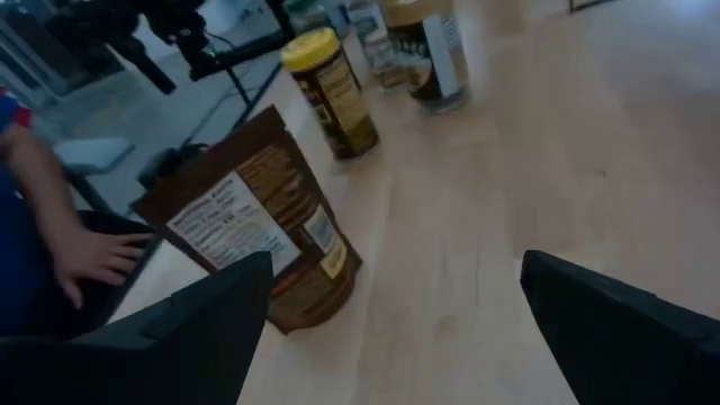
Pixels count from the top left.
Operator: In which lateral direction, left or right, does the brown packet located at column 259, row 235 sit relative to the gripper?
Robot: Left
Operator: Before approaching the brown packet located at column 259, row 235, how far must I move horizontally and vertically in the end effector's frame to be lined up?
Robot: Left by 6.4 cm; down by 2.6 cm
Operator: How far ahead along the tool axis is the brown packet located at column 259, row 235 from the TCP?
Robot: 7.5 cm
